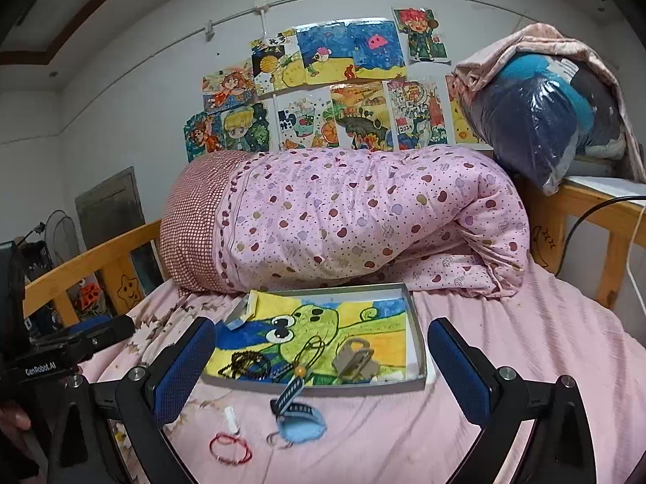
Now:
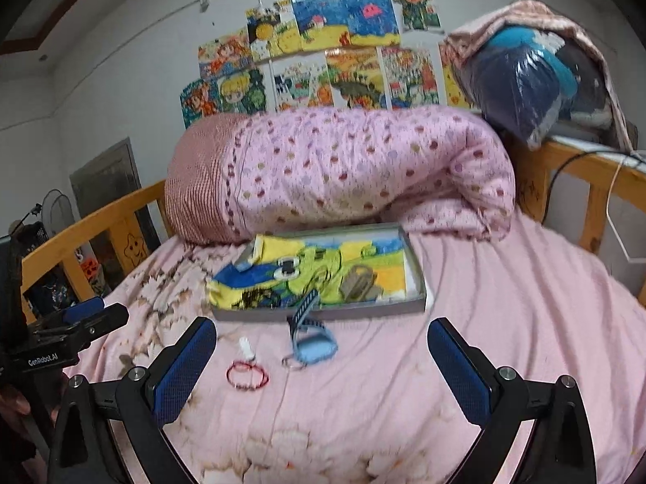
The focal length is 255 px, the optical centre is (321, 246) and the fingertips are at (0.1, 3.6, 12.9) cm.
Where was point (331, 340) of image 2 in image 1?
[319, 422]
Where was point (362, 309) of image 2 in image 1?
[356, 388]
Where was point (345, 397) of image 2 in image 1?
[330, 482]
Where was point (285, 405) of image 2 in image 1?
out of view
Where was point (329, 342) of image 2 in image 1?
[316, 424]
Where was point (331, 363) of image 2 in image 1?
[319, 444]
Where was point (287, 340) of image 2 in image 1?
[273, 418]
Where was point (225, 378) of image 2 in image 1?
[208, 449]
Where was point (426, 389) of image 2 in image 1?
[417, 479]
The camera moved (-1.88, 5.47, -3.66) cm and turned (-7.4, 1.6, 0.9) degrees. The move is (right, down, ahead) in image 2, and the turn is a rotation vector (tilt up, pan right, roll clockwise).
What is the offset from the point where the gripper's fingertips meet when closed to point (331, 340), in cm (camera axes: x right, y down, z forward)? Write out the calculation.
In image 1: (319, 422)
Lens distortion: too large to triangulate
Estimated depth: about 31.4 cm
Right of the camera: about 1.3 cm
Down from the camera: about 12.2 cm
Offset = (right, down, depth) - fingertips = (1.3, 12.2, 31.4) - (0.1, 3.6, 12.9) = (1.2, 8.6, 18.5) cm
Between the fingers? no
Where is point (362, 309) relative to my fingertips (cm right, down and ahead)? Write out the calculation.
In image 1: (356, 388)
Lens distortion: too large to triangulate
Estimated depth: about 34.4 cm
Right of the camera: about 5.7 cm
Down from the camera: about 8.7 cm
Offset = (right, down, depth) - fingertips = (5.7, 8.7, 34.4) - (0.1, 3.6, 12.9) = (5.6, 5.1, 21.5) cm
Between the fingers? no
